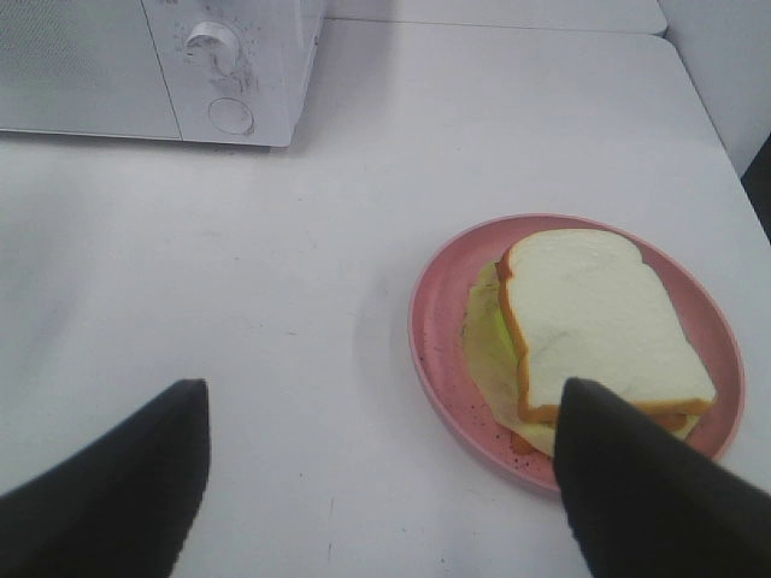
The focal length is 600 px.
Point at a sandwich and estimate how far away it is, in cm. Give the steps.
Location: (571, 304)
Opposite edges: (484, 397), (671, 304)
Size in pixels = sqrt((671 - 484)^2 + (397 - 304)^2) = 209 px
Physical size ≈ 12.8 cm
Depth = focal length * physical size / size in pixels = 600 * 12.8 / 209 = 36.7 cm
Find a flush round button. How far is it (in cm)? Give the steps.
Location: (231, 117)
Opposite edges: (209, 116), (252, 116)
Size in pixels = 252 - 209 = 43 px
Physical size ≈ 3.6 cm
Depth = focal length * physical size / size in pixels = 600 * 3.6 / 43 = 50.2 cm
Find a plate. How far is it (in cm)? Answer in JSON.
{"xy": [437, 307], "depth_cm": 42.1}
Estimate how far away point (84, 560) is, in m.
0.07
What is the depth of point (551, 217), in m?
0.45
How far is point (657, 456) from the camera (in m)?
0.09
